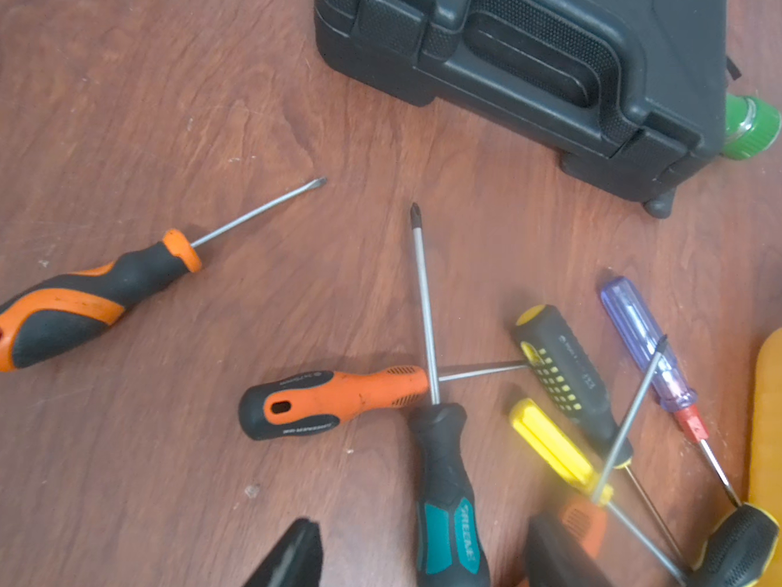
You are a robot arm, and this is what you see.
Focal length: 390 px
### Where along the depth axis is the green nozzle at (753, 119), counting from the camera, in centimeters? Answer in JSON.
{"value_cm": 27.7}

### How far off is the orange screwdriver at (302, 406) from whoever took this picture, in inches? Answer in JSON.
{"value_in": 6.5}

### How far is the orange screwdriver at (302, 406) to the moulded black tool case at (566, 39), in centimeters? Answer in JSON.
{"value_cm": 22.5}

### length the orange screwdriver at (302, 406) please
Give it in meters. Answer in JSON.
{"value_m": 0.085}

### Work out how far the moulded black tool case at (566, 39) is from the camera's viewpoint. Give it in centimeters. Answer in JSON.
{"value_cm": 21.6}

